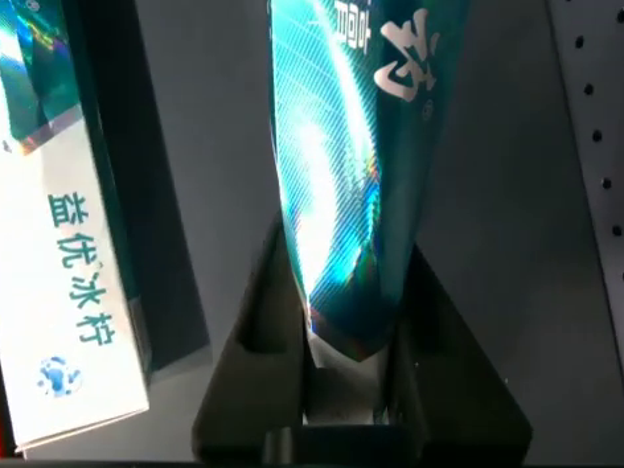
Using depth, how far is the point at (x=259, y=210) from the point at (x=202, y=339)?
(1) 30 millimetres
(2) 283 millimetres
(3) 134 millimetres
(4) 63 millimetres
(4) 63 millimetres
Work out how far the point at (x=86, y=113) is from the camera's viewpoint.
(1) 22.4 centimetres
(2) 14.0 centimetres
(2) 14.0 centimetres
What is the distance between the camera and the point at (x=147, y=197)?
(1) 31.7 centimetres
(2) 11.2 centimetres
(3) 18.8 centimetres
(3) 18.8 centimetres
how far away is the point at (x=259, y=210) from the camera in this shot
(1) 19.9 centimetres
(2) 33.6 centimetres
(1) 19.9 centimetres
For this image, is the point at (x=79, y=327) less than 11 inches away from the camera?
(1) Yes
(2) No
(1) Yes
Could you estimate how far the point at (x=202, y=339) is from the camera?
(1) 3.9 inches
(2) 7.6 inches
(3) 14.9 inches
(2) 7.6 inches
